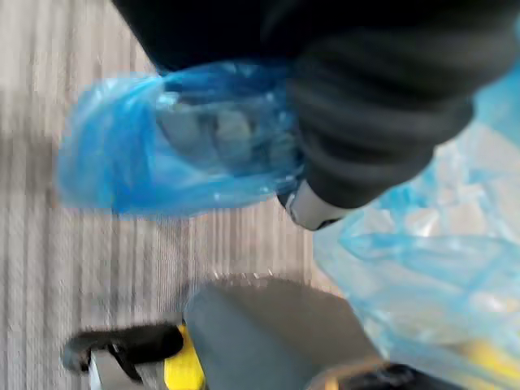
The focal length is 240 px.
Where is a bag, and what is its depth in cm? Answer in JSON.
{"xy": [197, 140], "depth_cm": 8.5}
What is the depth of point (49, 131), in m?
0.380
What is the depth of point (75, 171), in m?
0.104
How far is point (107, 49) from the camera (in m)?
0.418
